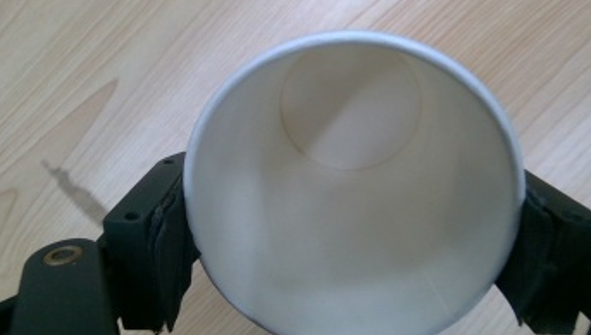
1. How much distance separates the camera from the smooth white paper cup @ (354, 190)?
around 14.0 cm
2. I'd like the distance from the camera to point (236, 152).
around 9.8 cm
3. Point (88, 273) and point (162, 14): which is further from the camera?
point (162, 14)
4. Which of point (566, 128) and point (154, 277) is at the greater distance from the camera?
point (566, 128)
